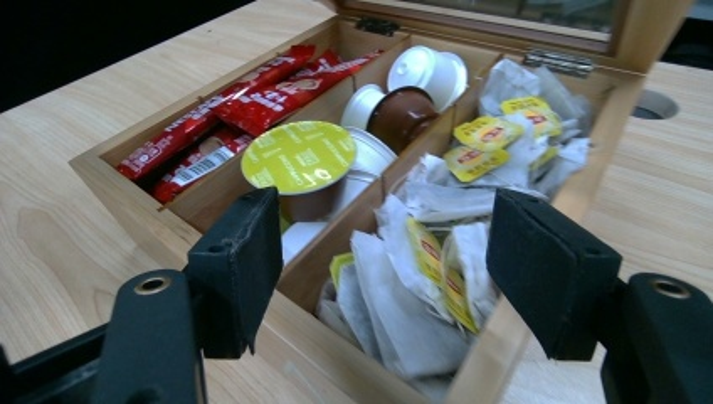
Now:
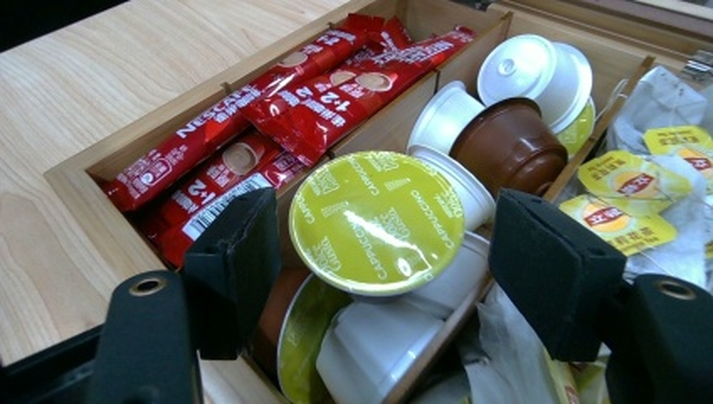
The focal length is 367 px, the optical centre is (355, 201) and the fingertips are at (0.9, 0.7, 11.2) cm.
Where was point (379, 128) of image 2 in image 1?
[310, 113]
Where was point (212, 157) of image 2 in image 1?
[191, 146]
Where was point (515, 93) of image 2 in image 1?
[408, 84]
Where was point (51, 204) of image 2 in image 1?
[61, 212]
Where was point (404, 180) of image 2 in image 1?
[318, 134]
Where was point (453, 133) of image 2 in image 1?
[367, 115]
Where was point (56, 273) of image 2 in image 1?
[68, 259]
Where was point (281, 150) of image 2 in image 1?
[240, 133]
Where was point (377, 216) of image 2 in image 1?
[298, 154]
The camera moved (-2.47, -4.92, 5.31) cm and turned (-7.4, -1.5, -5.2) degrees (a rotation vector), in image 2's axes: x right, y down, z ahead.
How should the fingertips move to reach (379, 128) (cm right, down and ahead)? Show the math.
Match in image 1: (310, 113)
Lens distortion: small
Without the rotation = (310, 113) rotated by (7.4, 1.5, 5.2) degrees = (329, 58)
Parallax in y = 58 - 128 = -70 px
Pixels from centre = 58 - 201 = -143 px
Depth = (focal length * move down - pixels from centre * move ahead) / parallax = (367 * (-4.92) - (-143) * 5.31) / (-70) = (-1805.64 - (-759.33)) / (-70) = -1046.31 / (-70) = 14.9 cm
Right of the camera = (x - centre x) * depth / focal length = (379 - 355) * 14.9 / 367 = 1.0 cm
Down from the camera = (y - centre y) * depth / focal length = (128 - 201) * 14.9 / 367 = -3.0 cm
Offset = (right, down, depth) - fingertips = (1.0, -3.0, 14.9) - (0.9, 0.7, 11.2) = (0.1, -3.7, 3.7) cm
Would closing now pinch that exact spot? no
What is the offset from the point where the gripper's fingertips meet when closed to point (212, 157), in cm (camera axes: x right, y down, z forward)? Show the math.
Match in image 1: (191, 146)
Lens distortion: small
Without the rotation = (191, 146) rotated by (7.4, 1.5, 5.2) degrees = (205, 83)
Parallax in y = 83 - 157 = -74 px
Pixels from centre = 83 - 201 = -118 px
Depth = (focal length * move down - pixels from centre * move ahead) / parallax = (367 * (-4.92) - (-118) * 5.31) / (-74) = (-1805.64 - (-626.58)) / (-74) = -1179.06 / (-74) = 15.9 cm
Right of the camera = (x - centre x) * depth / focal length = (212 - 355) * 15.9 / 367 = -6.2 cm
Down from the camera = (y - centre y) * depth / focal length = (157 - 201) * 15.9 / 367 = -1.9 cm
Offset = (right, down, depth) - fingertips = (-6.2, -1.9, 15.9) - (0.9, 0.7, 11.2) = (-7.1, -2.6, 4.7) cm
Would closing now pinch that exact spot? no
